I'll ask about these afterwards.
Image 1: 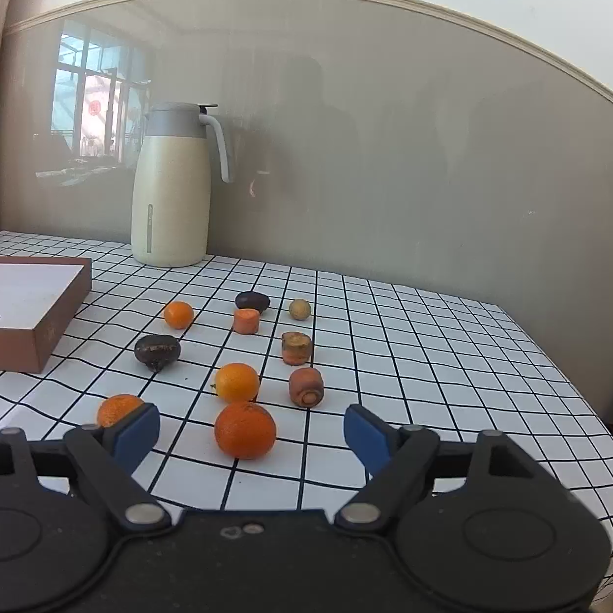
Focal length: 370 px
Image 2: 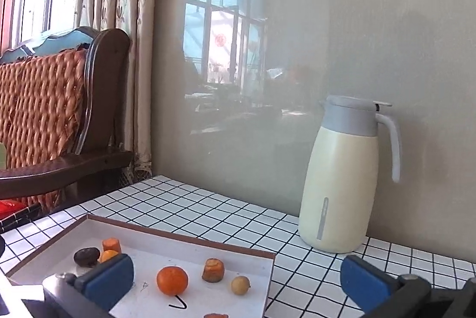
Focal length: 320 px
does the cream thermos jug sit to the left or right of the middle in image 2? right
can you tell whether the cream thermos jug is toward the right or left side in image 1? left
